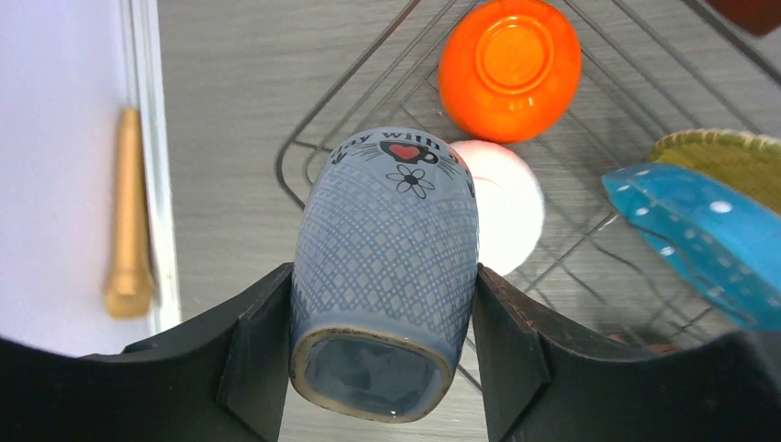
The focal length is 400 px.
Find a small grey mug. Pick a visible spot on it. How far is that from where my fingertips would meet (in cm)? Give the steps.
Where the fingertips would meet: at (382, 271), depth ≈ 14.9 cm
Small grey mug: at (387, 240), depth ≈ 11.1 cm
Forward = object depth − fingertip depth = 11.1 − 14.9 = -3.8 cm
Right of the fingertips ≈ 0.2 cm
Down from the fingertips ≈ -1.3 cm
Distance = √(forward² + right² + down²) = √((-3.8)² + 0.2² + (-1.3)²) = 4.0 cm
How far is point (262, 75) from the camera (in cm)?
38.4
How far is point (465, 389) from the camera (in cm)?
38.5
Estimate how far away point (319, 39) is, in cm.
37.1
